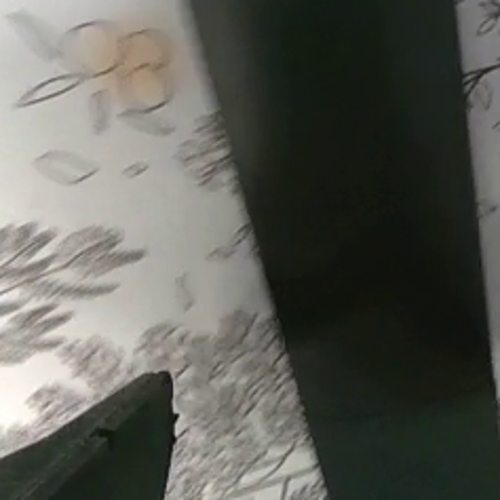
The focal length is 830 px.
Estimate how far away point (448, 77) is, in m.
0.123
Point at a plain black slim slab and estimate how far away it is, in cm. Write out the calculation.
Position in the image: (353, 235)
Endpoints: (255, 238), (474, 195)
Size in the image = √((474 - 255)² + (238 - 195)²) = 223 px
Physical size ≈ 3.7 cm
Depth = focal length · physical size / size in the image = 830 · 3.7 / 223 = 13.8 cm
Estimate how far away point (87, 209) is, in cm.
14.8
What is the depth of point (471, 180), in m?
0.134
